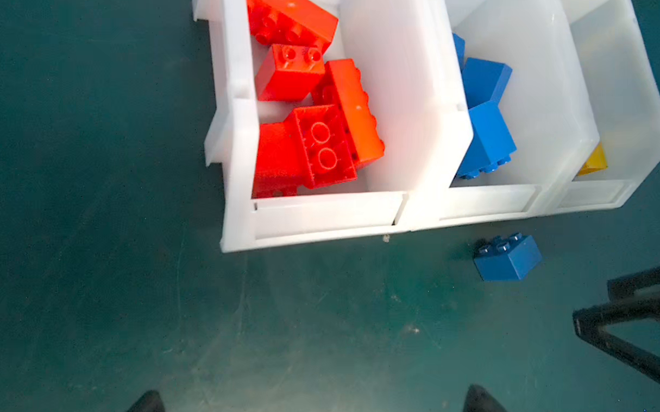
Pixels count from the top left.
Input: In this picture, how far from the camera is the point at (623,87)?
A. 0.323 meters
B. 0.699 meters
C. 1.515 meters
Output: A.
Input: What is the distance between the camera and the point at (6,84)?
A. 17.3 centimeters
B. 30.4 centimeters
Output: A.
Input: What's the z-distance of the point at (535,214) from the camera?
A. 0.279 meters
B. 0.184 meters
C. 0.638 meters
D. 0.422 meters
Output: A.
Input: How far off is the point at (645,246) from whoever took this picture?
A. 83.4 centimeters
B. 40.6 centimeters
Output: B.
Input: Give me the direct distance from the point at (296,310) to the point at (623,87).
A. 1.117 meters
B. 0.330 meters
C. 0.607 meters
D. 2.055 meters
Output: B.
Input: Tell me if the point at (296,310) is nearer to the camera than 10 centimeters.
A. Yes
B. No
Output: B.
